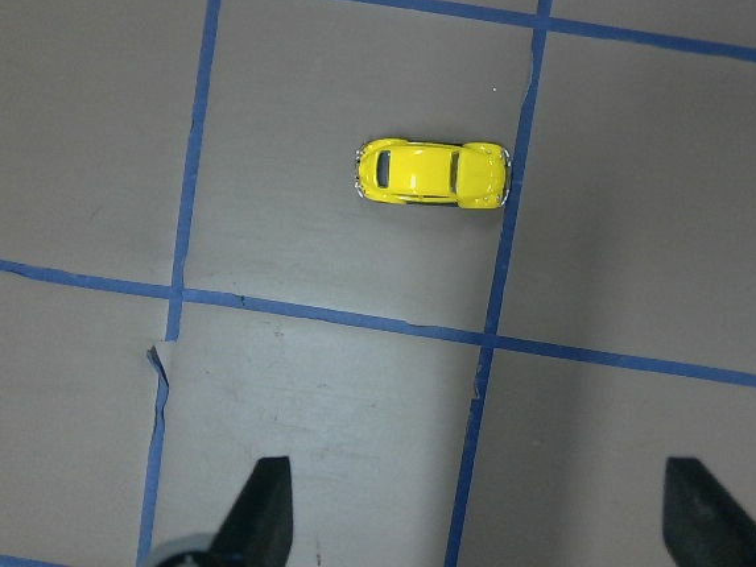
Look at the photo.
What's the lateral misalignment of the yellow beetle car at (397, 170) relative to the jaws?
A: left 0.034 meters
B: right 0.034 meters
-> A: left 0.034 meters
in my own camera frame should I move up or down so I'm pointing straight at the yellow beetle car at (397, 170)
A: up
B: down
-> A: up
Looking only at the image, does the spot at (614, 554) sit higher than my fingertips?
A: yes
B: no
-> B: no
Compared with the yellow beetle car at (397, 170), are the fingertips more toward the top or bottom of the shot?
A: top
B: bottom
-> B: bottom
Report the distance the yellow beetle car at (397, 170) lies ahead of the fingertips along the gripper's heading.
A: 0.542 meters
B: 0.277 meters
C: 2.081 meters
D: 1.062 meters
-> B: 0.277 meters
